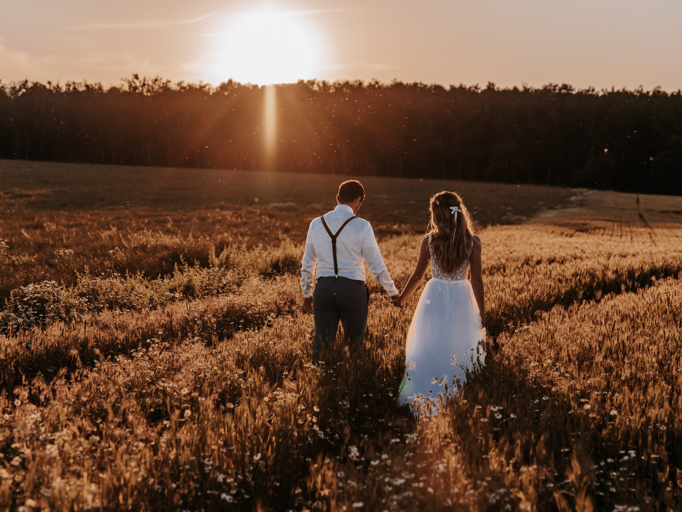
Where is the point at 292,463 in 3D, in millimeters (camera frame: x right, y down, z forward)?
(-321, 1377, 3106)

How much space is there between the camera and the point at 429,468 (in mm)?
2739

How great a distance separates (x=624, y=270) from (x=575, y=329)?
6139mm

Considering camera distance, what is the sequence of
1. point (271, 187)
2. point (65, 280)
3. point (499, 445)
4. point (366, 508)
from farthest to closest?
point (271, 187) > point (65, 280) > point (499, 445) > point (366, 508)

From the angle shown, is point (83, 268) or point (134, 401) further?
point (83, 268)

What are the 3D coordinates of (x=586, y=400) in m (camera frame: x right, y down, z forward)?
(1.85, 1.08, 3.47)

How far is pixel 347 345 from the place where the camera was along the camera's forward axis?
5121mm

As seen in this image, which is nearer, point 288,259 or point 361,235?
point 361,235

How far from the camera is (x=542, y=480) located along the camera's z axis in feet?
9.26

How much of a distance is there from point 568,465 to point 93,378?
4.05 meters

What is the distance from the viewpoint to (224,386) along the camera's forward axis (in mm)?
4209

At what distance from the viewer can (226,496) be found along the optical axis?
2450mm

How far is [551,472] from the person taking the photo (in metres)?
2.86

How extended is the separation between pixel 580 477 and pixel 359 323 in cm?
285

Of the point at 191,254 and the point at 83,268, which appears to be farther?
the point at 191,254

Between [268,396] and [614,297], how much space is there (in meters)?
7.26

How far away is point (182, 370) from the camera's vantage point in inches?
178

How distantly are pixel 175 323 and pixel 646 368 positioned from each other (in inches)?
228

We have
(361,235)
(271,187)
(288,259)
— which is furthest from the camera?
(271,187)

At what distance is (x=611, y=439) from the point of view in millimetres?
3163

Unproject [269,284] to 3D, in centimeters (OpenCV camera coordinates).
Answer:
(-151, 61, 992)

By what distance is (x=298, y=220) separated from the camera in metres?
26.5

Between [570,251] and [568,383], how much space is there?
39.4 ft
